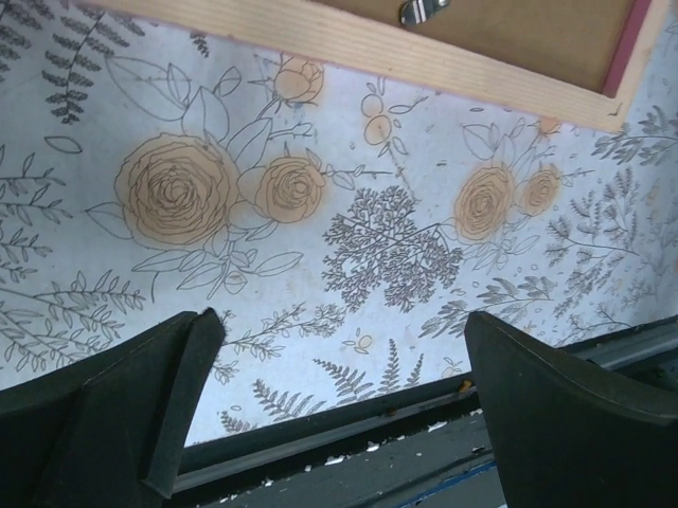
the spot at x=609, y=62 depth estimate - 22.2 centimetres.
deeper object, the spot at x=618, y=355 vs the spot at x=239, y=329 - The spot at x=618, y=355.
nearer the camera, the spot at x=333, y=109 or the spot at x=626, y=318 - The spot at x=333, y=109.
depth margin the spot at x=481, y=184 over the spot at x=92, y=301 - 6.9 centimetres.
